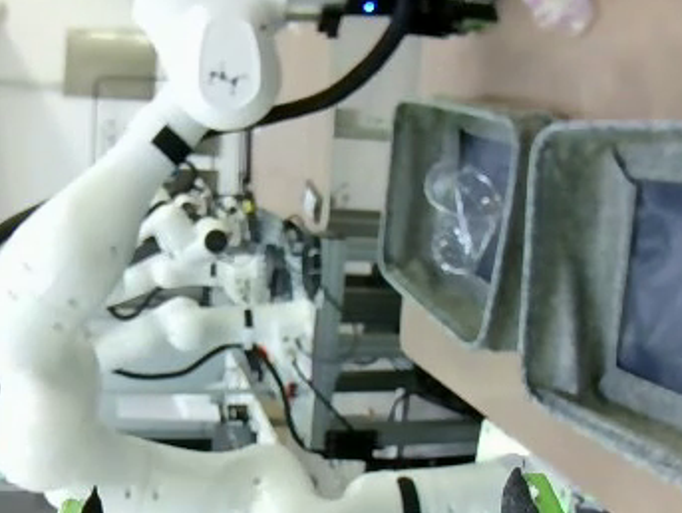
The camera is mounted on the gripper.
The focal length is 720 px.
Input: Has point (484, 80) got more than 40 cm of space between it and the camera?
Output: Yes.
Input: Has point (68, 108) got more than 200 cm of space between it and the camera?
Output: Yes.
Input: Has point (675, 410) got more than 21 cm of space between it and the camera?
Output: Yes.
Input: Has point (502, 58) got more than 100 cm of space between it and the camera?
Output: No.
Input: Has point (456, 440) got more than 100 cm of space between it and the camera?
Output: Yes.
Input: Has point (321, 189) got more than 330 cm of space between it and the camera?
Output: No.
